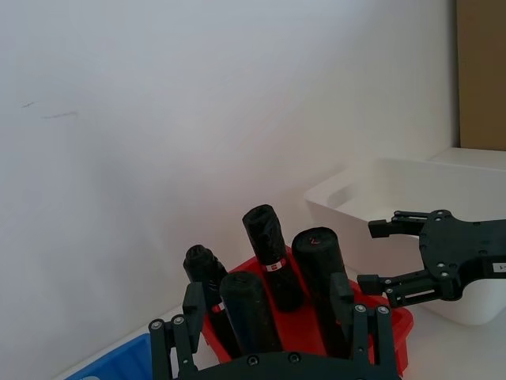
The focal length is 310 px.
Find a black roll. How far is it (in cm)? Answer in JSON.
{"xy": [241, 289], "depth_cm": 27.4}
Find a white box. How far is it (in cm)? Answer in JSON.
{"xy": [366, 193], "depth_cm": 60.7}
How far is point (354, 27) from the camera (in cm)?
61.7
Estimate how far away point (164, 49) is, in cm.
45.7
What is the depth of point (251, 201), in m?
0.574
